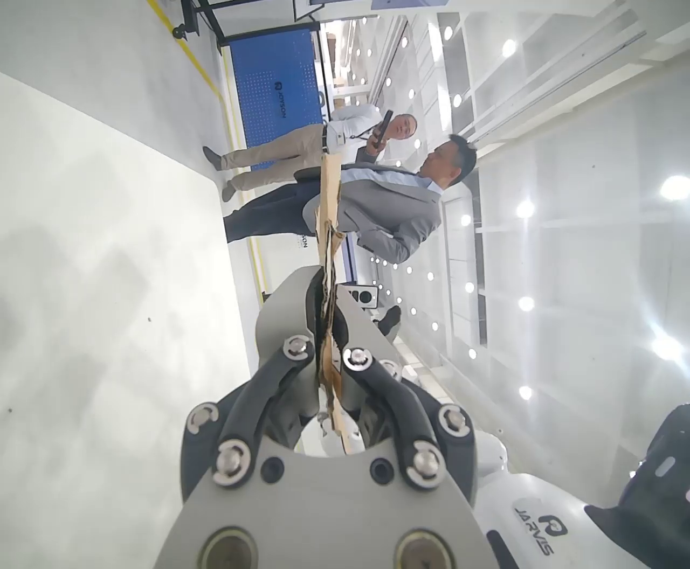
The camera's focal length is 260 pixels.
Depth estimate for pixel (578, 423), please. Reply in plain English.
In this image, the depth of pixel (578, 423) is roughly 3480 millimetres.

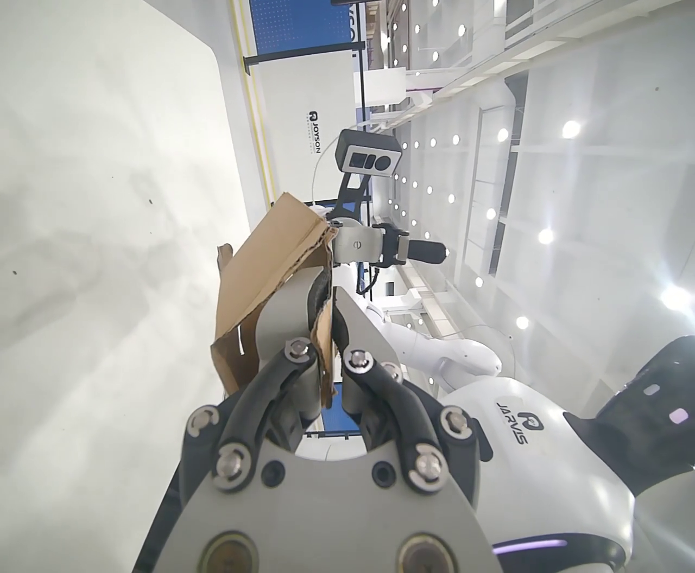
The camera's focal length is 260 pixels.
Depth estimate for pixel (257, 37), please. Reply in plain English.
In this image, the depth of pixel (257, 37) is roughly 2314 millimetres.

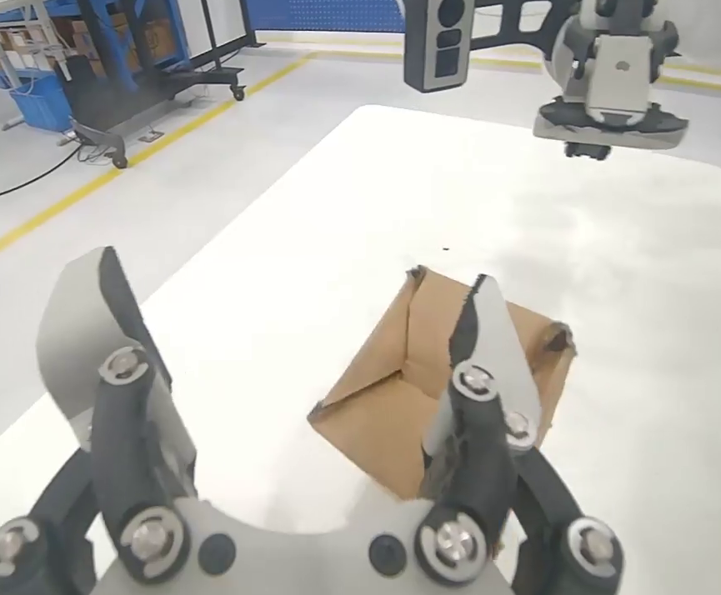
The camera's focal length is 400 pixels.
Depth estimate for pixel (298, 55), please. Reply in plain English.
In this image, the depth of pixel (298, 55) is roughly 3074 millimetres.

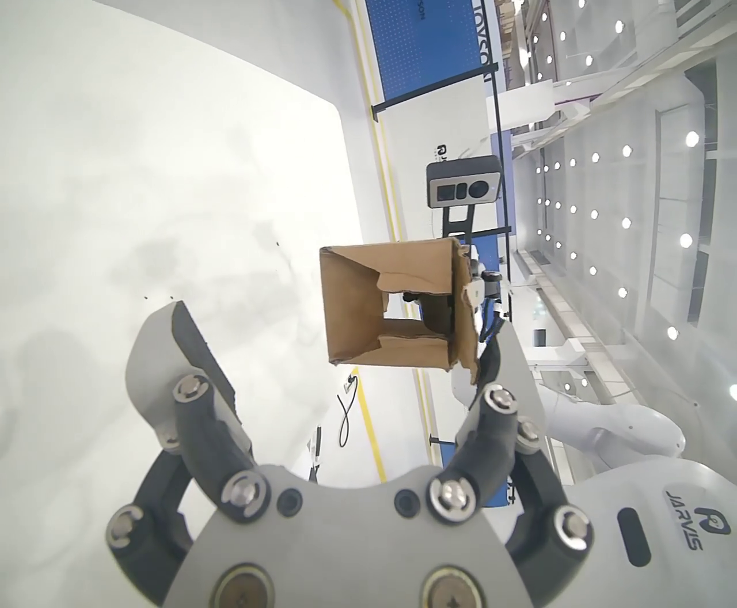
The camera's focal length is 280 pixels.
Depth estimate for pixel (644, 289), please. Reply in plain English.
In this image, the depth of pixel (644, 289) is roughly 4589 millimetres.

